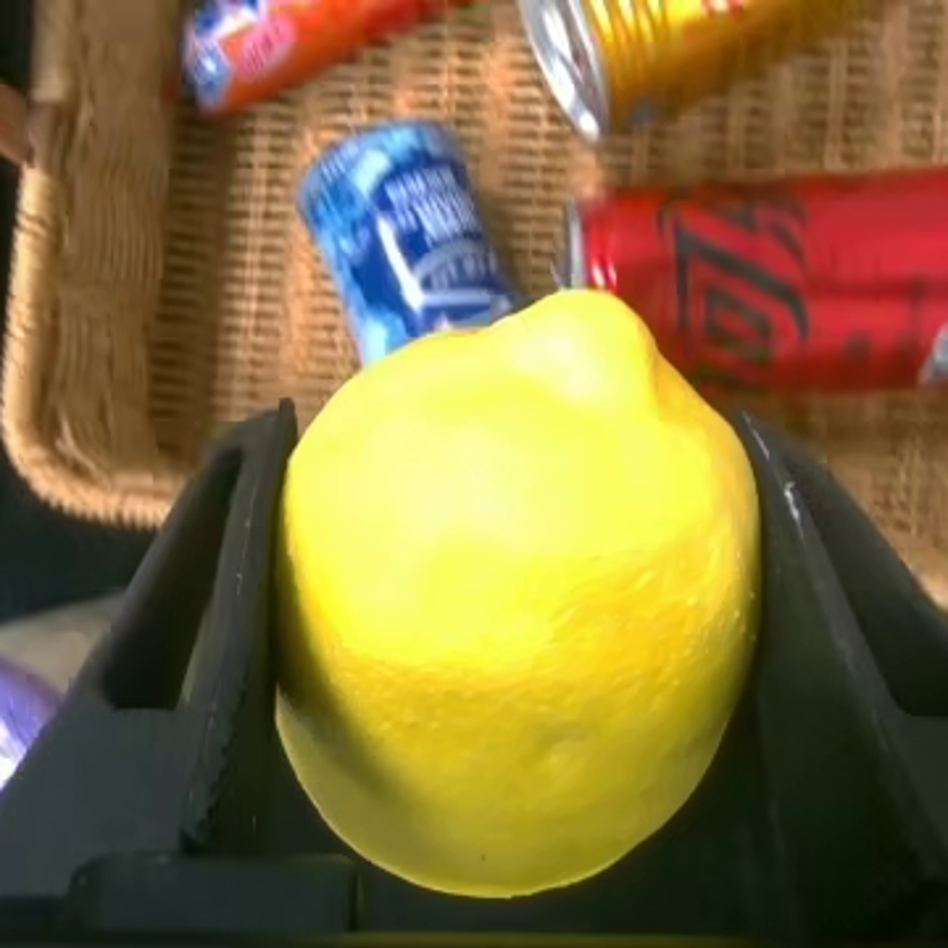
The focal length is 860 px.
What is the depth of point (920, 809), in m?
0.076
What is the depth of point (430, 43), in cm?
26.0
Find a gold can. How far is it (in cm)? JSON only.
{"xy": [638, 56], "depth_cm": 20.4}
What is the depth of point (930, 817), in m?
0.076
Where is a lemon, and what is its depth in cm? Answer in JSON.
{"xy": [520, 538], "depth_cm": 9.1}
